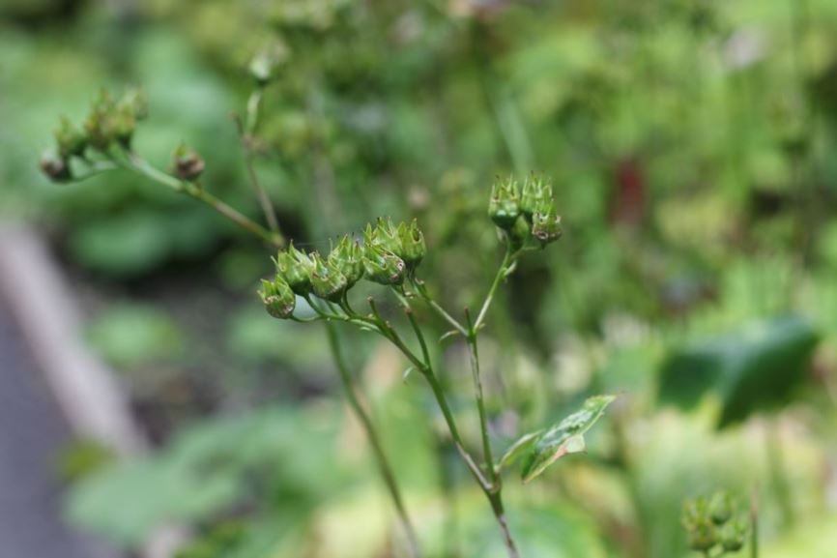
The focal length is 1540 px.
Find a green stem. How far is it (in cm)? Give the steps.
Location: (480, 402)
Endpoints: (467, 309), (496, 491)
Span in pixels = √((496 - 467)² + (491 - 309)²) = 184 px
Physical span ≈ 3.0 cm
Distance from the camera = focal length × physical span / span in pixels = 1540 × 3.0 / 184 = 25.1 cm
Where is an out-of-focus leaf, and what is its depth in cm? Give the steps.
Location: (741, 367)
Endpoints: (660, 394), (815, 343)
Span in pixels = √((815 - 660)² + (394 - 343)²) = 163 px
Physical span ≈ 4.4 cm
Distance from the camera = focal length × physical span / span in pixels = 1540 × 4.4 / 163 = 41.6 cm
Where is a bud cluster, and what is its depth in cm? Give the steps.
Location: (345, 265)
Endpoints: (260, 294), (422, 240)
Span in pixels = √((422 - 260)² + (294 - 240)²) = 171 px
Physical span ≈ 2.7 cm
Distance from the camera = focal length × physical span / span in pixels = 1540 × 2.7 / 171 = 24.3 cm
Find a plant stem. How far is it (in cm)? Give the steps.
Location: (428, 372)
Endpoints: (396, 291), (509, 555)
Span in pixels = √((509 - 396)² + (555 - 291)²) = 287 px
Physical span ≈ 4.7 cm
Distance from the camera = focal length × physical span / span in pixels = 1540 × 4.7 / 287 = 25.2 cm
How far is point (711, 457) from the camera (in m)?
0.476
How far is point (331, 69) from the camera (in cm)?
42.4
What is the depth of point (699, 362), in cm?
42.0
